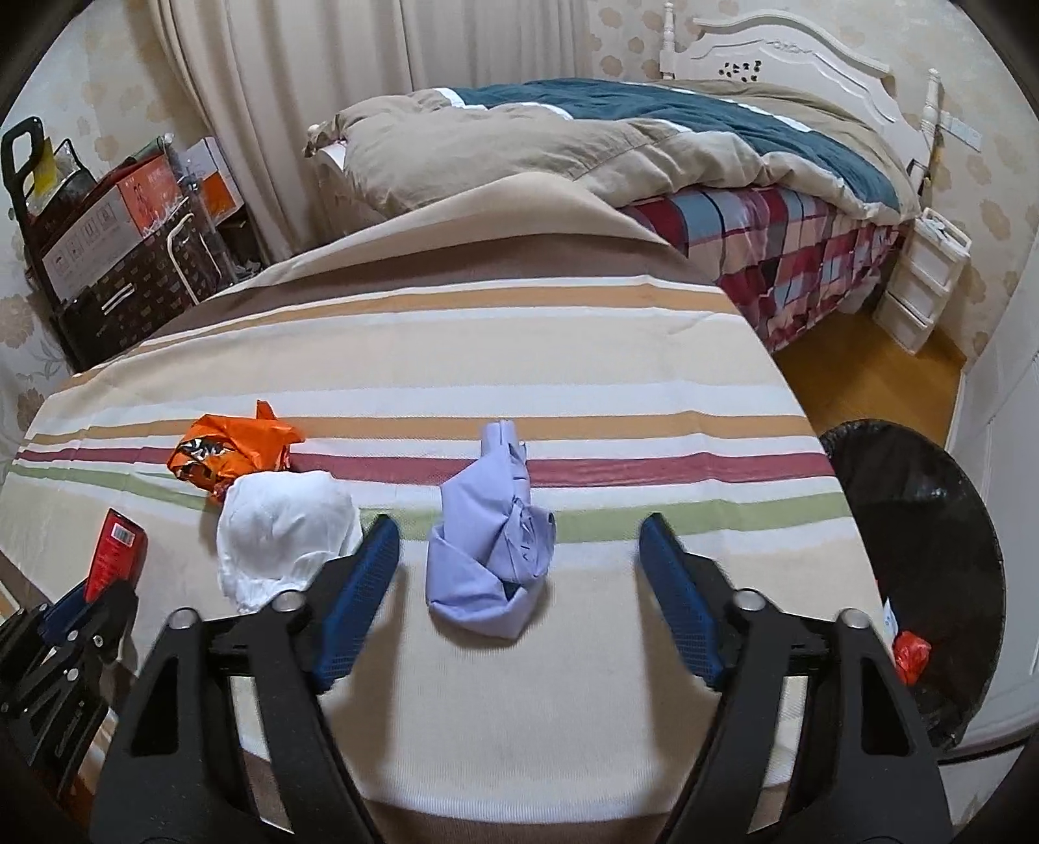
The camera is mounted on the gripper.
### How wide is the lilac wad at 491,558, so I know how far to open the claw (centimeters)?
It's about 3.3 centimeters across.

### So how far is the lilac wad at 491,558 from the striped desk at 584,746 (centimeters)?
Estimated: 6.3 centimeters.

### depth of the white wad at 282,526
(in centimeters)
Around 9.9 centimeters.

